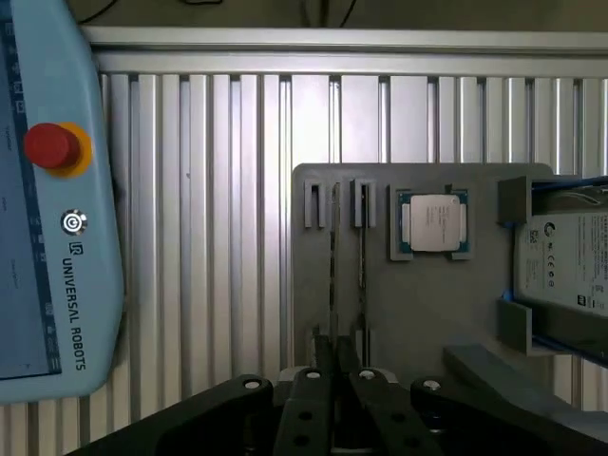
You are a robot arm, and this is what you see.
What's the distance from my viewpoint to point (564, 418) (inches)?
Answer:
About 6.5 in
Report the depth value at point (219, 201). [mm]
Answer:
About 295 mm
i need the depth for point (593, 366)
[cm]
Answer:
About 30.3 cm
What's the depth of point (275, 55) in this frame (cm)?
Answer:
About 29.8 cm
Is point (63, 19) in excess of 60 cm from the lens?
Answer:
No
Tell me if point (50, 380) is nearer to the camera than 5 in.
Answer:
No
